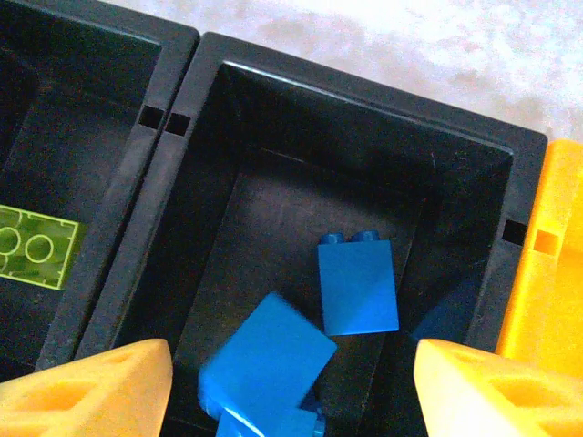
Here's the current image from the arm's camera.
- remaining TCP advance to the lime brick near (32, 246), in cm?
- Approx. 8 centimetres.
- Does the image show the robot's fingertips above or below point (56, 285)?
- Below.
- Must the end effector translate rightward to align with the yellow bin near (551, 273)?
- Yes.
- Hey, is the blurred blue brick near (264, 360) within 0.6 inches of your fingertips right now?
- No.
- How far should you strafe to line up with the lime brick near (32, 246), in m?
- Left: 0.12 metres.
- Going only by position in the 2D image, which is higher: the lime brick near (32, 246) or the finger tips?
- The lime brick near (32, 246).
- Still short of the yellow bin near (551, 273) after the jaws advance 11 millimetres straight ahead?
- Yes.
